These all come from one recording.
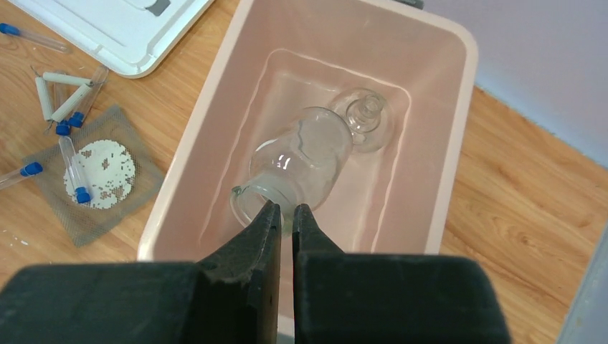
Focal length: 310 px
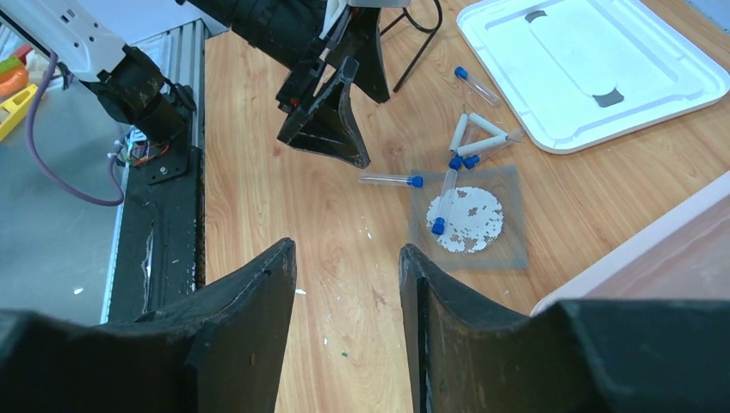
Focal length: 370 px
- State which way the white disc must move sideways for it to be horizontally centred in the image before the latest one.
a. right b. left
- a
